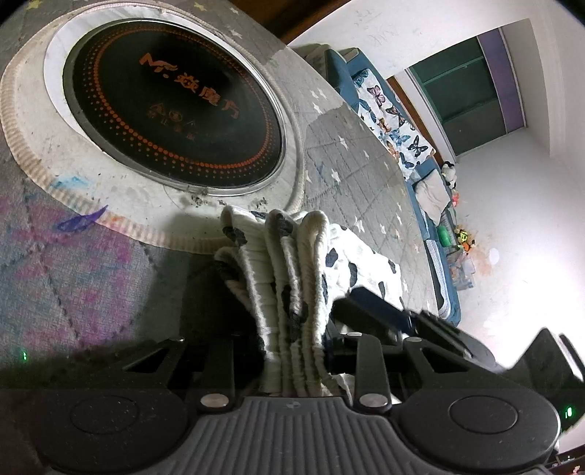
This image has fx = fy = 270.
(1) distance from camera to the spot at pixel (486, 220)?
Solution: 2.74m.
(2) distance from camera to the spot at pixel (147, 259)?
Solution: 0.13m.
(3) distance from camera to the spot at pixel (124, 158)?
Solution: 0.14m.
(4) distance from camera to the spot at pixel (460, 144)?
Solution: 3.09m.
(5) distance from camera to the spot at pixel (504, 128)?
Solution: 2.65m.
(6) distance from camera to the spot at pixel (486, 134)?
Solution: 2.82m.
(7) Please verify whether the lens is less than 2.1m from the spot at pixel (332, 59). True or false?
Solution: True.
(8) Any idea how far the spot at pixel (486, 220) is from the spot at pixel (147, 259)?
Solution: 3.61m.
